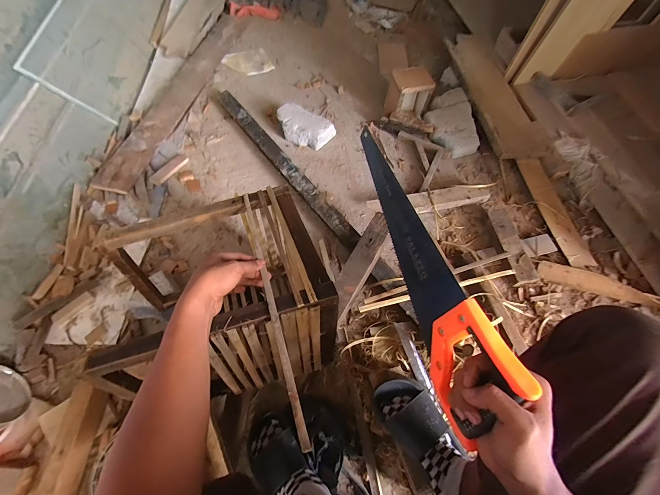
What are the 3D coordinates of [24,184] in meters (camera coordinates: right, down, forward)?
(-0.885, -0.182, 0.830)

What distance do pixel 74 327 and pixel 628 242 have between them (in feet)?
5.28

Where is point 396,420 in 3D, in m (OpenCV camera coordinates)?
(0.134, 0.350, 0.580)

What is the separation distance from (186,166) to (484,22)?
4.843 feet

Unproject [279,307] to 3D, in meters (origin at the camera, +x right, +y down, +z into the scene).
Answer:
(-0.076, 0.090, 0.428)

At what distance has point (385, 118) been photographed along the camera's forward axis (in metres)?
1.06

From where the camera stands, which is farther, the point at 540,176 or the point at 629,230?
the point at 540,176

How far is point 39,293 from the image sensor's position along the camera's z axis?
0.78 meters

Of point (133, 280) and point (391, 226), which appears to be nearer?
point (391, 226)

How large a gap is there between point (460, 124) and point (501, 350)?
3.326ft

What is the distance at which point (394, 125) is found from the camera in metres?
1.07

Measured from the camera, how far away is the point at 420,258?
36.6cm

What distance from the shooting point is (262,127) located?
107.9 cm

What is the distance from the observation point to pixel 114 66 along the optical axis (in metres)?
1.10

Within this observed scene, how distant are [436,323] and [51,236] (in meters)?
1.07

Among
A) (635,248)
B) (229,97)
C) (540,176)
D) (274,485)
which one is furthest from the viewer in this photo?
(229,97)

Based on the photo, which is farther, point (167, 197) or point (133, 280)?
point (167, 197)

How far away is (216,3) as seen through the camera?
1370 millimetres

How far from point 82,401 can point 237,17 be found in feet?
5.30

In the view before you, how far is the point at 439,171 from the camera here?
1.05 metres

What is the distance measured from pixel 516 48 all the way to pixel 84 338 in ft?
5.72

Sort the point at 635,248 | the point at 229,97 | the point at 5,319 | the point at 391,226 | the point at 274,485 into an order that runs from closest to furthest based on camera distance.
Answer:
1. the point at 391,226
2. the point at 274,485
3. the point at 5,319
4. the point at 635,248
5. the point at 229,97

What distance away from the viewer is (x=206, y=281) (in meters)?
0.38
